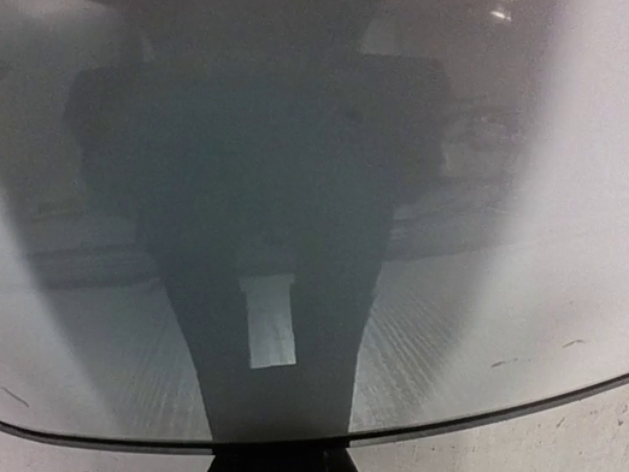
depth order the point at (229, 453) vs the point at (604, 400) - farther:
the point at (604, 400)
viewer distance to the point at (481, 447):
4.0 inches
farther of the point at (384, 465) and the point at (242, 311):
the point at (384, 465)
3D distance between the point at (229, 453) and the point at (604, 400):
4.5 inches
camera-to-point at (362, 261) distance:
2.3 inches
sensor-to-point at (1, 211) distance:
1.9 inches
